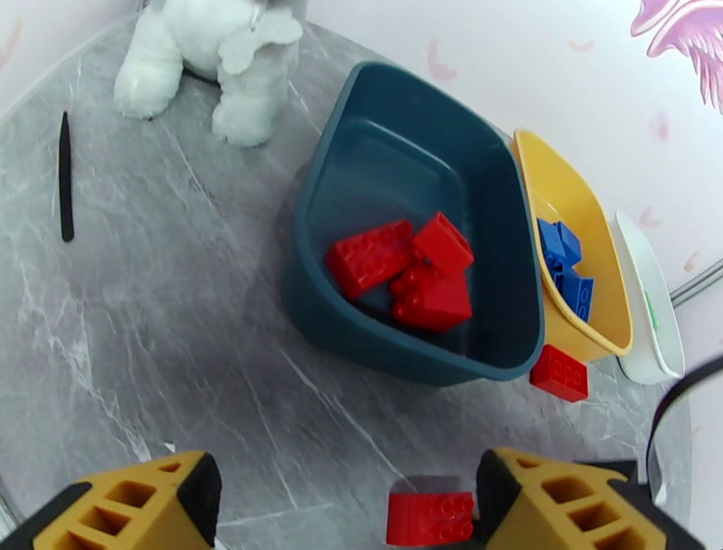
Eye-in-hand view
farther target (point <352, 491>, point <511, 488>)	point <352, 491>
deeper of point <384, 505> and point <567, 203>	point <567, 203>
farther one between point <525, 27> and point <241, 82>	point <525, 27>
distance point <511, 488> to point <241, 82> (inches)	10.1
